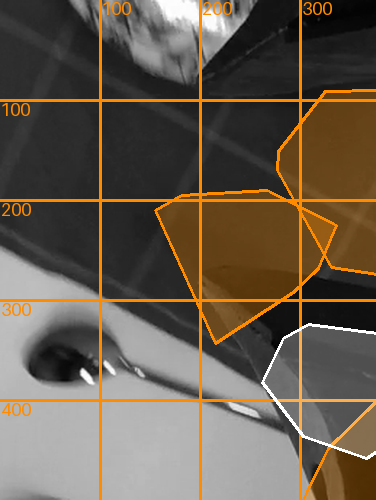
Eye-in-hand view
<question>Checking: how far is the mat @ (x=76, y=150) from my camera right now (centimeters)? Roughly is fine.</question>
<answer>Looks like 29 centimeters.</answer>
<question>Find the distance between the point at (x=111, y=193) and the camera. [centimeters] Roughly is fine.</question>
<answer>Its depth is about 30 centimeters.</answer>
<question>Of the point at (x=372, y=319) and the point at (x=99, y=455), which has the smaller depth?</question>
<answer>The point at (x=372, y=319) is closer to the camera.</answer>
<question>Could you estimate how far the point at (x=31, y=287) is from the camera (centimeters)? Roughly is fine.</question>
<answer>Roughly 32 centimeters from the viewpoint.</answer>
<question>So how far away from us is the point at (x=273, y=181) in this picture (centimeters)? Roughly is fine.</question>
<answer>30 centimeters or so.</answer>
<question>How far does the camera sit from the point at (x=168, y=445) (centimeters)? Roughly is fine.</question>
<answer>The camera is 36 centimeters from the point at (x=168, y=445).</answer>
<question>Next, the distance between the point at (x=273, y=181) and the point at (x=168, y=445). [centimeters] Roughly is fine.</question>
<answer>Best guess: 17 centimeters.</answer>
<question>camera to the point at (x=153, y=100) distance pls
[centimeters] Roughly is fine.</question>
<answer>Somewhere near 28 centimeters.</answer>
